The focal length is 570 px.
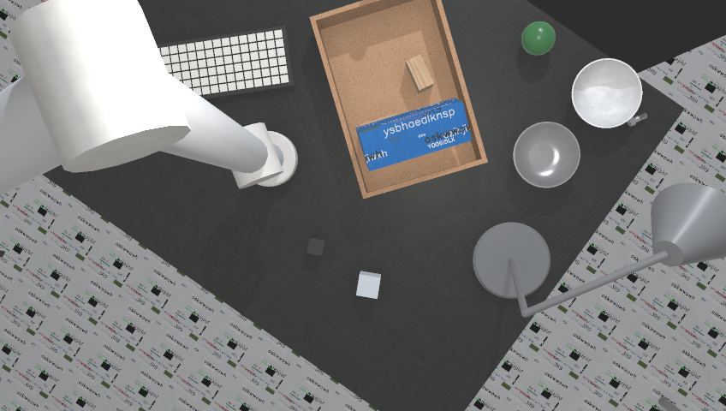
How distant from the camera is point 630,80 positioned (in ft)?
3.813

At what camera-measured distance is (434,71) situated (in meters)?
1.206

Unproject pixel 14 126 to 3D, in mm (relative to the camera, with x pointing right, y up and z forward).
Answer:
(-249, 57, 408)

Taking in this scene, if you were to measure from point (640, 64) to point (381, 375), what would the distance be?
1.173 meters

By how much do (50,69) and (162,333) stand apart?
5.487ft

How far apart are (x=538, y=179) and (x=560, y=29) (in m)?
0.317

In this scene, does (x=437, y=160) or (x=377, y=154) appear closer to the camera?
(x=377, y=154)

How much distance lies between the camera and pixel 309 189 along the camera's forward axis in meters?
1.234

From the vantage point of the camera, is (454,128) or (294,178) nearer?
(454,128)

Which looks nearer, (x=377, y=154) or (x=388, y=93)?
(x=377, y=154)

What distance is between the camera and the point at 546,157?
3.943 feet

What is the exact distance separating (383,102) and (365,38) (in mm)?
141

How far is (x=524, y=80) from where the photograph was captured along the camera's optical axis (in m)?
1.201

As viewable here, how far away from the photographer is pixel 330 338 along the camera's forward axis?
4.089 ft

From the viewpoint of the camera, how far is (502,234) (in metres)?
1.200

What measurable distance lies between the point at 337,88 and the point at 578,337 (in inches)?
45.91

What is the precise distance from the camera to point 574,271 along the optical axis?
1810 millimetres

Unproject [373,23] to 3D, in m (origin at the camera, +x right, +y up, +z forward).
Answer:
(0.023, 0.385, 1.208)

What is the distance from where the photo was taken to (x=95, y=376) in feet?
6.248

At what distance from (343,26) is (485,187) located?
45.5cm

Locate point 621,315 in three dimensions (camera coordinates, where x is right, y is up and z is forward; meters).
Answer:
(0.819, -0.349, 1.809)
